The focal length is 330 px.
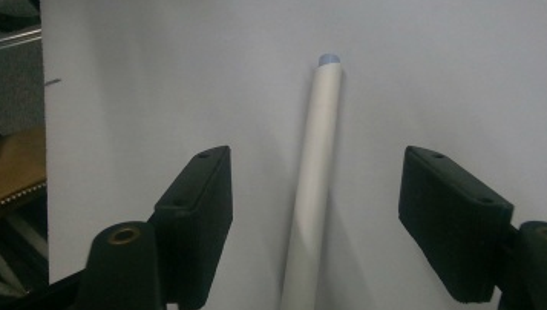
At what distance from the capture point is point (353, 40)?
172 millimetres

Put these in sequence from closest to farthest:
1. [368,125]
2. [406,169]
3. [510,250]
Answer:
[510,250], [406,169], [368,125]

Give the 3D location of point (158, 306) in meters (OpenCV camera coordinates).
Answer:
(-0.017, 0.022, 0.050)

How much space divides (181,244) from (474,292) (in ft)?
0.205

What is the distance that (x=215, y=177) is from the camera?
0.082m

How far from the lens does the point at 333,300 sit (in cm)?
12.9

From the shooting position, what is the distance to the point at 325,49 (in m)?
0.171

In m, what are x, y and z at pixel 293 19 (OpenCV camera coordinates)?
(0.011, -0.074, 0.179)

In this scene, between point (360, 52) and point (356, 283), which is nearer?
point (356, 283)

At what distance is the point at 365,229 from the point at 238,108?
3.16 inches

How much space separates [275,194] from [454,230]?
0.268 feet

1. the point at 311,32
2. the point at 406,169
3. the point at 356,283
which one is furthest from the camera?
the point at 311,32

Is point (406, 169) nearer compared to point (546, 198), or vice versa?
point (406, 169)

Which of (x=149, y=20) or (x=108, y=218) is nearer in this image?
(x=108, y=218)

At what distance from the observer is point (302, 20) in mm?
178

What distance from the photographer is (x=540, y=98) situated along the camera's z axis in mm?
155

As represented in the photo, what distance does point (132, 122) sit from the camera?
0.530ft

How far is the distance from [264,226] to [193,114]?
0.209 feet

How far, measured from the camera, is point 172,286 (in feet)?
0.225

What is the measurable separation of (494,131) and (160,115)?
0.157 metres

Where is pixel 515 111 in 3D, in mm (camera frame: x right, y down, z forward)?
(115, -21, 153)

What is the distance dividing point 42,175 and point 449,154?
0.750ft

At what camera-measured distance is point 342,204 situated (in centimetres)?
14.2
